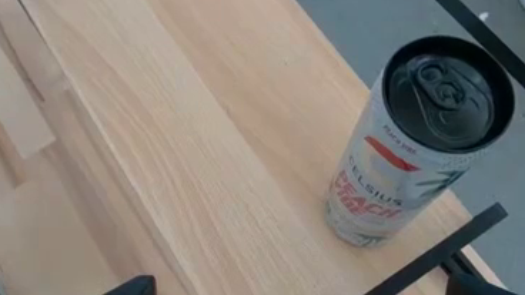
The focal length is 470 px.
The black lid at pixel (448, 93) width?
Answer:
Maybe 5.3 centimetres.
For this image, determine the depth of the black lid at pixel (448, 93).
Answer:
That's 19.0 centimetres.
